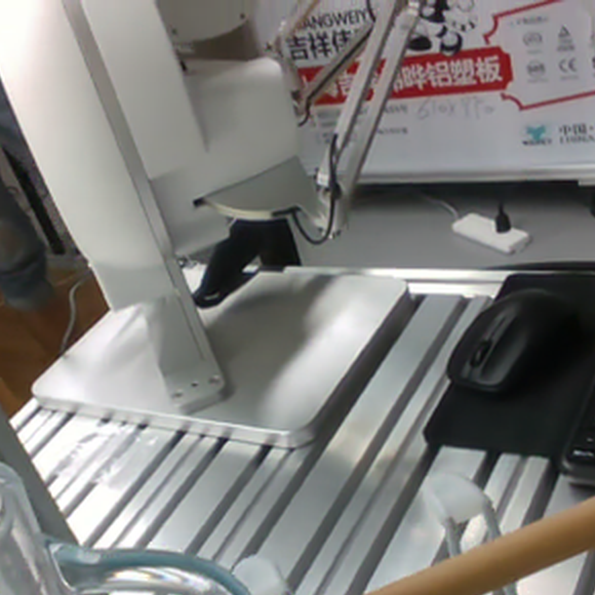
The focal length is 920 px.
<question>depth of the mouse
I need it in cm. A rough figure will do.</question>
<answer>63 cm</answer>
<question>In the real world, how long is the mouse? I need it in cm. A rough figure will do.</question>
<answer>10 cm</answer>
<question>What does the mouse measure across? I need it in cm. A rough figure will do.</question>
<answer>6 cm</answer>
